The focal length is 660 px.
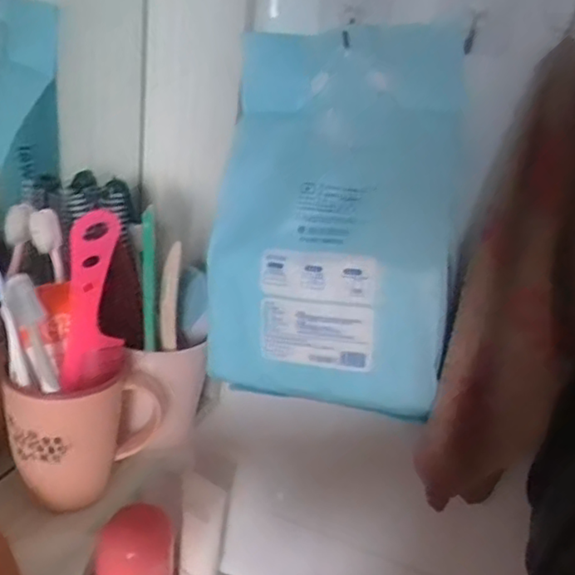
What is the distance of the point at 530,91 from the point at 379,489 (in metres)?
0.382

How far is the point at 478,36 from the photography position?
1.622ft

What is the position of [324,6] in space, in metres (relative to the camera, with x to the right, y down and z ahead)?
(0.029, -0.219, 0.516)

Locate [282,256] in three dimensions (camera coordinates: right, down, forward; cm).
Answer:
(-0.4, -2.3, 49.9)

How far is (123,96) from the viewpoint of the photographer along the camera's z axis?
0.585m

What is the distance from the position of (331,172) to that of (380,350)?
13.9 cm

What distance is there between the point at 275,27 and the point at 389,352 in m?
0.277

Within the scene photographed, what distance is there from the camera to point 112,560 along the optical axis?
0.633 m

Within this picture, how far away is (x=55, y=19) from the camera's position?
579mm

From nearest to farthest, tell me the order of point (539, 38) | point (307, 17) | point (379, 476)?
point (539, 38)
point (307, 17)
point (379, 476)

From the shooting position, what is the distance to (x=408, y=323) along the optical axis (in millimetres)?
478

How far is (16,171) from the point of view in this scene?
2.055 feet

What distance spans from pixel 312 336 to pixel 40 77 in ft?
1.137

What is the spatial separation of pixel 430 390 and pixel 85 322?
0.820ft

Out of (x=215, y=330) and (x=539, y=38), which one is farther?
(x=215, y=330)

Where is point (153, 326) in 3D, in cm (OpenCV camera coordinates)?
(-10.4, 3.1, 51.1)

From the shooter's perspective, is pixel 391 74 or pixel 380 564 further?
pixel 380 564

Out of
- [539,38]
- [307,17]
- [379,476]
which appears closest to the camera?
[539,38]

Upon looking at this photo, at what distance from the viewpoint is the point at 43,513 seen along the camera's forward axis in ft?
1.602

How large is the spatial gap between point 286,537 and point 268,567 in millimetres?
53

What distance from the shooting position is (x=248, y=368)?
52.9 cm

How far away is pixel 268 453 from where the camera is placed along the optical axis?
26.78 inches

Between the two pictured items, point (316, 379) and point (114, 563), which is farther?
point (114, 563)
